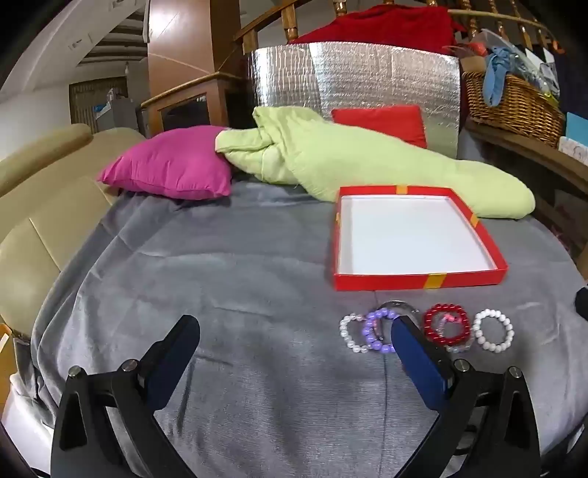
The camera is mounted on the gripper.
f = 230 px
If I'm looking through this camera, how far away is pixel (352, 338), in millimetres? 218 mm or so.
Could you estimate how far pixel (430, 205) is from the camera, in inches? Roughly 16.9 in from the viewpoint.
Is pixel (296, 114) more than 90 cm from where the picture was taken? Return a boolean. false
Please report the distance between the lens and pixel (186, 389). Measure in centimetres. 18.0 cm from the camera.
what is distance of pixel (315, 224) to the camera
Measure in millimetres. Pixel (315, 224) sits about 419 mm away.
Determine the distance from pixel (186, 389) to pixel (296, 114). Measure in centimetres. They're about 62.3 cm apart.
